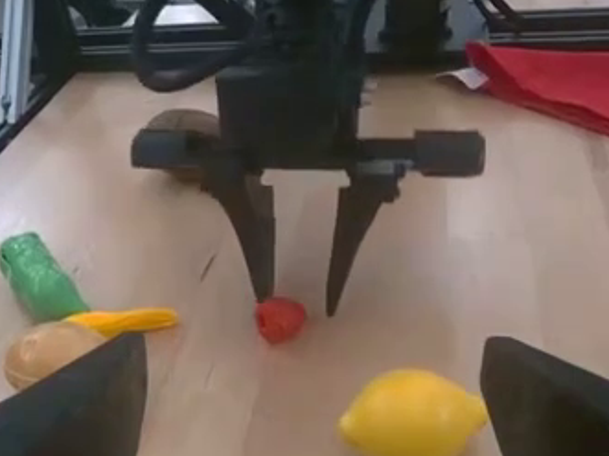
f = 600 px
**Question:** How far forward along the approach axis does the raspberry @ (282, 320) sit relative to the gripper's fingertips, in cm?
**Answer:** 19.3

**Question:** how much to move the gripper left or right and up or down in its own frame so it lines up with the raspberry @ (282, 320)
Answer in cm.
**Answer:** right: 0.2, down: 7.8

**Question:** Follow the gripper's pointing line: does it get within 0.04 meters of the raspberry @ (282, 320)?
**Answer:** nope

